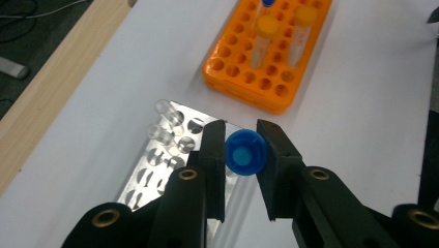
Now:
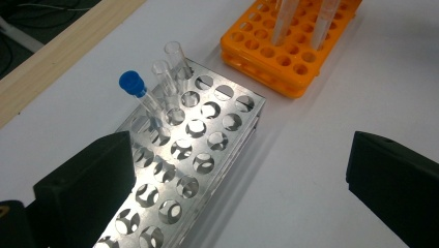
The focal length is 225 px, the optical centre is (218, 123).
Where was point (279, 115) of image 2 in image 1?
hidden
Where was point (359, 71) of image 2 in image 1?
[335, 75]
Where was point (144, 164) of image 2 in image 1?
hidden
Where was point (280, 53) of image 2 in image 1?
[260, 76]
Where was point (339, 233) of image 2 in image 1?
hidden
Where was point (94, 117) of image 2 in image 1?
[95, 161]
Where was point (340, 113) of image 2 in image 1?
[321, 119]
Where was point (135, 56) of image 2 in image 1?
[120, 91]
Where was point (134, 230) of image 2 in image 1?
out of view
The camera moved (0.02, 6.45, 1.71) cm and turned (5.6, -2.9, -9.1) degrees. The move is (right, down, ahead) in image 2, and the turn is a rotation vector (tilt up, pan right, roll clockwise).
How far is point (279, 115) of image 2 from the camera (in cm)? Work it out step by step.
Match in image 1: hidden, so can't triangulate
Depth by eye: about 29.3 cm
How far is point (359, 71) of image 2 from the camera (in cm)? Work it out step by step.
Match in image 1: (335, 75)
Lens distortion: small
Corrected for the turn = (335, 75) rotated by (-5.6, 2.9, 9.1) degrees = (353, 117)
Parallax in y = 117 - 71 = 46 px
Pixels from centre = 117 - 123 = -6 px
Depth = (focal length * move down - pixels from centre * move ahead) / parallax = (225 * 6.45 - (-6) * 1.71) / 46 = (1451.25 - (-10.26)) / 46 = 1461.51 / 46 = 31.8 cm
